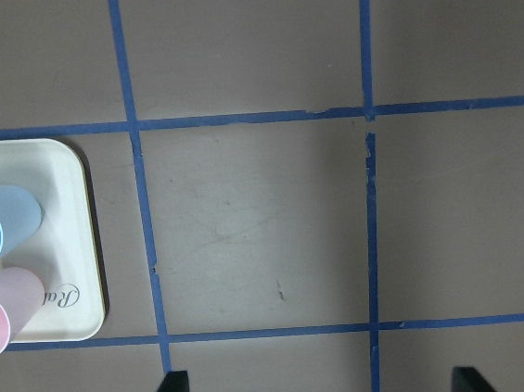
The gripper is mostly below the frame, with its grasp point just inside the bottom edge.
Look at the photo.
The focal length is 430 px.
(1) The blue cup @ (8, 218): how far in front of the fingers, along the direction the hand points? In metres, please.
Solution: Approx. 0.23 m.
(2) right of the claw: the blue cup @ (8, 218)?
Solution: No.
